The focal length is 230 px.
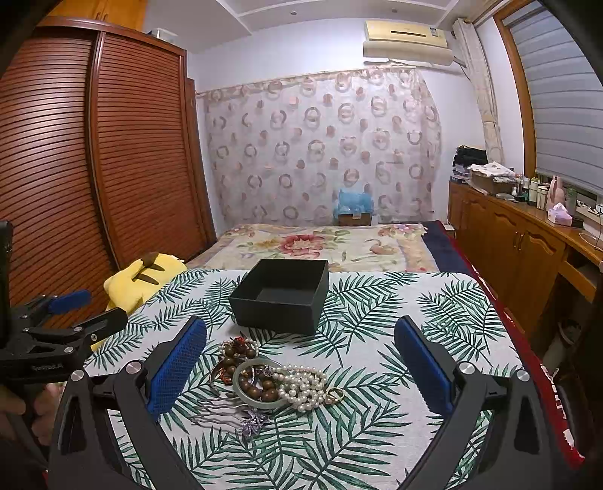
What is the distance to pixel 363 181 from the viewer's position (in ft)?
6.75

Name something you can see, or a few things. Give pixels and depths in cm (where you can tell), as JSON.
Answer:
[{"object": "leaf-print tablecloth", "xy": [377, 377], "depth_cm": 23.5}, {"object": "empty black box", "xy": [283, 298]}, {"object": "pearl strand", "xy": [302, 388]}, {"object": "silver hair comb", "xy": [222, 413], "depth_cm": 20.8}, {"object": "gold ring", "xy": [335, 394]}, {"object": "pale green bangle", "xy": [245, 392]}]

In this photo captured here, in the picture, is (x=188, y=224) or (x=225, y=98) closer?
(x=188, y=224)

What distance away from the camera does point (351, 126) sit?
1.86 meters

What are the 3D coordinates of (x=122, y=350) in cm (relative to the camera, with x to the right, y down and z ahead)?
(-31.0, 16.8, 29.2)

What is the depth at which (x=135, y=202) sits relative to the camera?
0.88 meters

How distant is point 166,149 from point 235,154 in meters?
1.15

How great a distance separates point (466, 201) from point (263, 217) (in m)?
1.95

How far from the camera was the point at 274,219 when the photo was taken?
2335mm

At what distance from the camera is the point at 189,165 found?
4.141 feet

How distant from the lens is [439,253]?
40.95 inches

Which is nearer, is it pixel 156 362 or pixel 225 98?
pixel 156 362

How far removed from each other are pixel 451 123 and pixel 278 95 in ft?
5.50

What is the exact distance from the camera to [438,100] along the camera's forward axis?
60.29 inches

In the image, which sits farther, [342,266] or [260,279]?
[342,266]

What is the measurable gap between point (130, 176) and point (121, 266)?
1.365 ft

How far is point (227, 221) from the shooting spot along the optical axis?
2.43 meters

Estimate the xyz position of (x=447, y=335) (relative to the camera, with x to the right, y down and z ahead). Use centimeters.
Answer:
(20.8, 11.4, 26.7)
